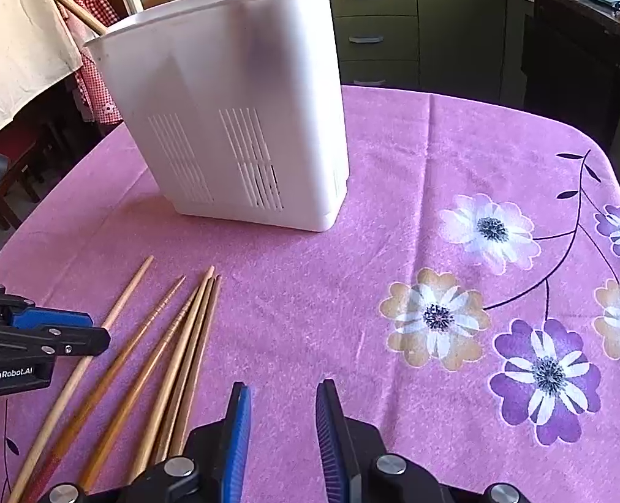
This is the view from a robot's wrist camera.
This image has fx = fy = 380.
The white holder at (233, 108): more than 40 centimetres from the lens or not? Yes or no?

no

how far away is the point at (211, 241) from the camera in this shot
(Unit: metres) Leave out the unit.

0.265

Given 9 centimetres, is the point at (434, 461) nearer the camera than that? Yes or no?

no

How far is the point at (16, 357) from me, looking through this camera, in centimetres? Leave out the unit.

12.1

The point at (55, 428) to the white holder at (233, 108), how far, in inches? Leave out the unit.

8.6

